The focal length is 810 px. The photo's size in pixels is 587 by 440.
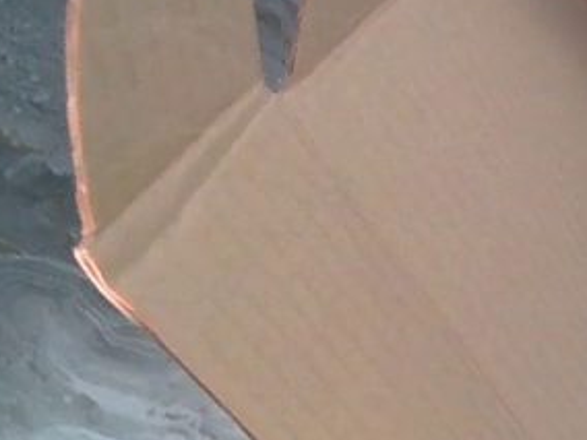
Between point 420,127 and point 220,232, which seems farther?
point 420,127

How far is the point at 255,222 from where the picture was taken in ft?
0.325

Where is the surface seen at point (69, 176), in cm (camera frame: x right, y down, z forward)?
(-7.8, -1.5, 30.6)

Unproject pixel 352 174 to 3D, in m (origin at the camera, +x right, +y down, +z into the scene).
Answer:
(0.008, -0.006, 0.111)

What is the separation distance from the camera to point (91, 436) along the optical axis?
285 millimetres

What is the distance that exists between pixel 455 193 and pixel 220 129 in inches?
1.74

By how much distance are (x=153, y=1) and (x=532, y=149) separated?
8.1cm

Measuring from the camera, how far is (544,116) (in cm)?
14.9

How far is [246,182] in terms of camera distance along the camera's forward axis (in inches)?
3.91

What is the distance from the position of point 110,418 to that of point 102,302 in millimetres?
40

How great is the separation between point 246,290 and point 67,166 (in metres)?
0.225

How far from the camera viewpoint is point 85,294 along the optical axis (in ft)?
0.974

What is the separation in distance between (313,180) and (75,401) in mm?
207

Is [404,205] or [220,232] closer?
[220,232]

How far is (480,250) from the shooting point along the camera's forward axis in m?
0.127

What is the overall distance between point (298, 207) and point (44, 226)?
214 mm

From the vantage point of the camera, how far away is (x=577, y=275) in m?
0.146

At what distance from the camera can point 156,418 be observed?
290mm

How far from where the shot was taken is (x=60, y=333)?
0.292 metres

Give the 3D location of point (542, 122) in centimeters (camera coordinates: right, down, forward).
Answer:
(4.6, -1.8, 14.8)
